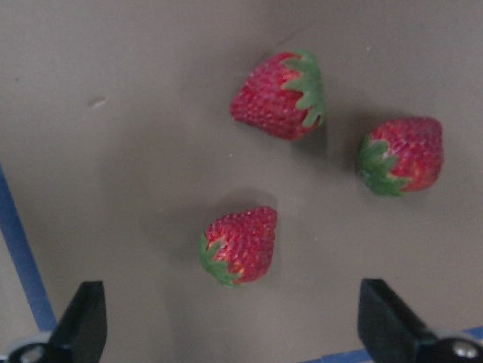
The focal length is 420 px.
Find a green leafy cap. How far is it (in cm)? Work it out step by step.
Pixel: (308, 84)
Opposite edges: (298, 51), (307, 127)
Size in pixels = √((307 - 298)² + (127 - 51)²) = 77 px
Physical size ≈ 2.7 cm
Depth = focal length · physical size / size in pixels = 420 · 2.7 / 77 = 14.7 cm
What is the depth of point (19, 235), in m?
0.188
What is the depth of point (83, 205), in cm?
18.6
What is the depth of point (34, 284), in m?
0.199
